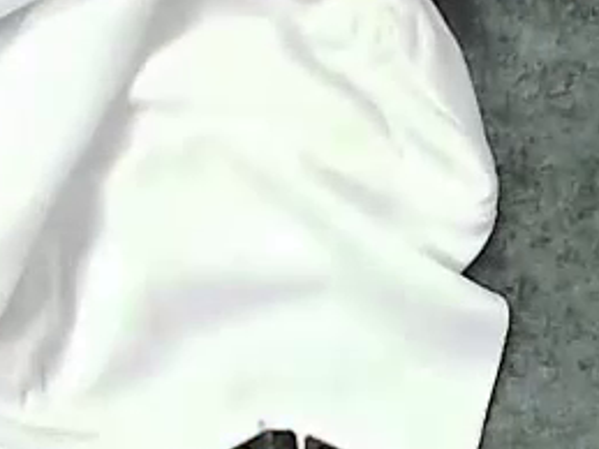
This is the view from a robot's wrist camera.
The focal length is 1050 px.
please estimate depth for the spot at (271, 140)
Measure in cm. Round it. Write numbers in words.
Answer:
twenty-three centimetres
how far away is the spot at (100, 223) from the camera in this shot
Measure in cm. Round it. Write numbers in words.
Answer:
twenty-three centimetres
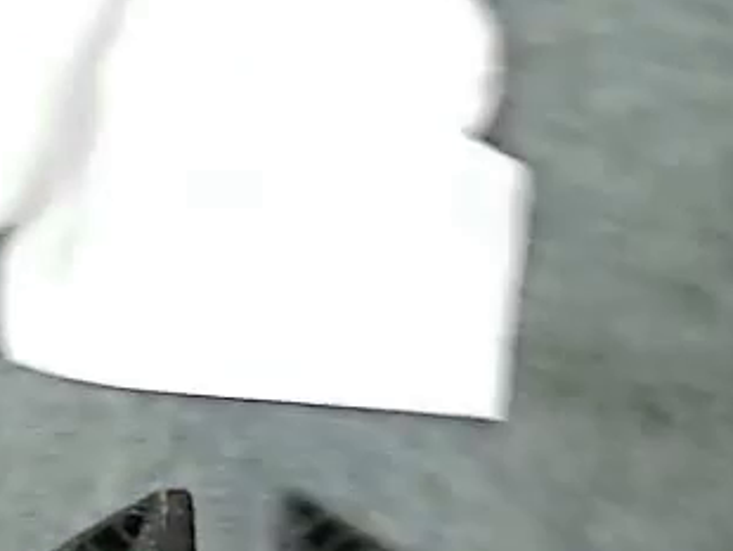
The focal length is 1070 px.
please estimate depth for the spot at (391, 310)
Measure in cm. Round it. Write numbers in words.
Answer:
twenty-four centimetres
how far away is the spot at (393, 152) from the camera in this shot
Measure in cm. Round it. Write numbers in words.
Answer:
twenty-four centimetres
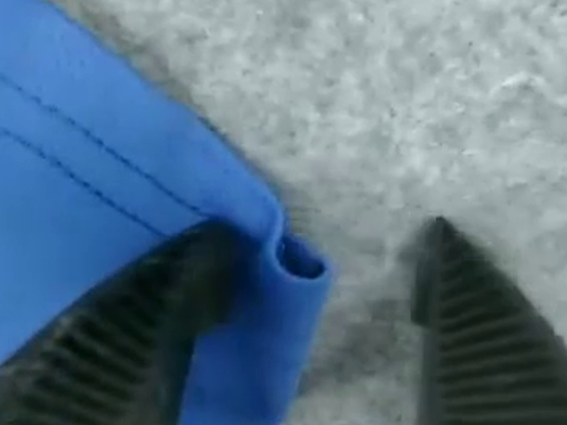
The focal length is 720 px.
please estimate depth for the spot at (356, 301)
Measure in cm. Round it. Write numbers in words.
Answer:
thirteen centimetres
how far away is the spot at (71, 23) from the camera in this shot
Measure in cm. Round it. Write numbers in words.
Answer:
ten centimetres
